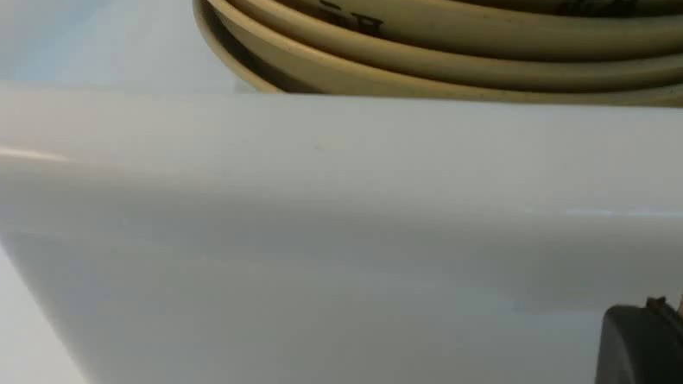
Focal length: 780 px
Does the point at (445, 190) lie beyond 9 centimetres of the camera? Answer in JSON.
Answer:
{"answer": true}
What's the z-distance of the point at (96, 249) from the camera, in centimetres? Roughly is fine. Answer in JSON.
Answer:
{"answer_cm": 16}
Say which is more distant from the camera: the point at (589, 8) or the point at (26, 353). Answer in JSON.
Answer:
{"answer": "point at (26, 353)"}
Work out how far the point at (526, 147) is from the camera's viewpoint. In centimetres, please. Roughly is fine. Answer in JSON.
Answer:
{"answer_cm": 13}
